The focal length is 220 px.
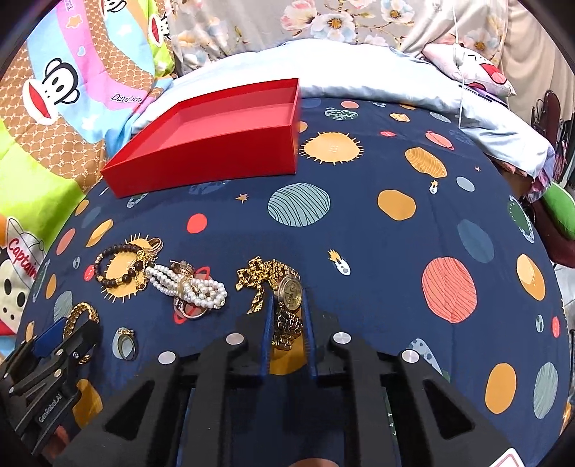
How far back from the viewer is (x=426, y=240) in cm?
14.2

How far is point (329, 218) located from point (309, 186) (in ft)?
0.133

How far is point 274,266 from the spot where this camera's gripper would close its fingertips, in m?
0.027

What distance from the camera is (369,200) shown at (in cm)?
17.1

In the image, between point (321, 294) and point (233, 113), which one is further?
point (233, 113)

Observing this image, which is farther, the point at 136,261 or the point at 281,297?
the point at 136,261

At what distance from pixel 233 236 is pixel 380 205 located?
118 mm

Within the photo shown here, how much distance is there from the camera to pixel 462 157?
0.210 metres

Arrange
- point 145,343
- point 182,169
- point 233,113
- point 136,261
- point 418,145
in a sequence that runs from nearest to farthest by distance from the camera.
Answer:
point 145,343
point 136,261
point 182,169
point 418,145
point 233,113

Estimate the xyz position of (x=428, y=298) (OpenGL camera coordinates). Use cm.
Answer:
(8.7, -3.5, -11.6)

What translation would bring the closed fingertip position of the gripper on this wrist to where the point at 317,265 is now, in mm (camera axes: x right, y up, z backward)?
(18, 21, -12)

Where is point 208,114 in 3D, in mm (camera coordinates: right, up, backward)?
(-153, 245, -356)

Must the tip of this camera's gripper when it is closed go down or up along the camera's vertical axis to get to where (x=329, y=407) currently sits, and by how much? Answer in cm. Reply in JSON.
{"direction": "down", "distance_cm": 4.7}

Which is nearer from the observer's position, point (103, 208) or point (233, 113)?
point (103, 208)

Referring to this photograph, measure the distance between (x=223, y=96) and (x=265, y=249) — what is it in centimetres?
34.1

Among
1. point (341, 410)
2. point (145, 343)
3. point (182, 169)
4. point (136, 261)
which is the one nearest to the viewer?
point (341, 410)

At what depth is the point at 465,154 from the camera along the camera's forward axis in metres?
0.214

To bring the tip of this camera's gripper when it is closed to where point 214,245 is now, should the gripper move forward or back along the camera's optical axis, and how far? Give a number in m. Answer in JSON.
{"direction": "forward", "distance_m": 0.033}

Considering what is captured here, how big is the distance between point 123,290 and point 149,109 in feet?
1.696

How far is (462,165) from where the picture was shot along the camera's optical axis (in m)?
0.198

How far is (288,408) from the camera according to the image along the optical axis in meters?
0.091

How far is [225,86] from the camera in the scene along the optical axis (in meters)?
0.398

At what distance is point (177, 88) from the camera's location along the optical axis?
1.713 feet

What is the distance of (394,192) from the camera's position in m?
0.175

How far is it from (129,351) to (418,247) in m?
0.219

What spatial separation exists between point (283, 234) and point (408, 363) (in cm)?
12.0

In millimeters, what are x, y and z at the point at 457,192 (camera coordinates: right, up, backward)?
(167, 50, -170)
